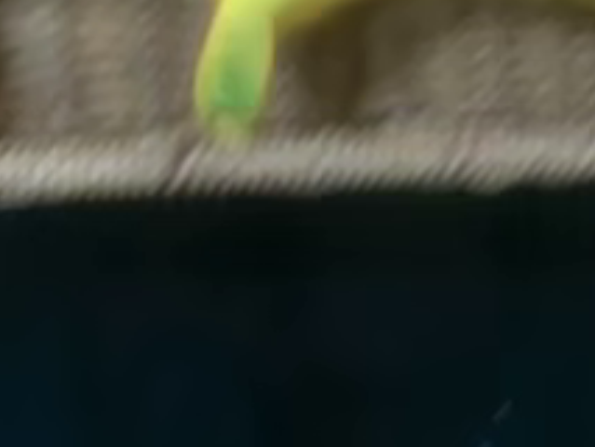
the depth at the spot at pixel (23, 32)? Looks like 23.5 centimeters.
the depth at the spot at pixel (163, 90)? Looks like 23.9 centimeters.
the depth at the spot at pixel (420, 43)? Looks like 24.7 centimeters.
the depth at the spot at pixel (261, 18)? Looks like 19.7 centimeters.
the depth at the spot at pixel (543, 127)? Looks like 25.1 centimeters.
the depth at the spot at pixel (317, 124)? Looks like 24.6 centimeters.
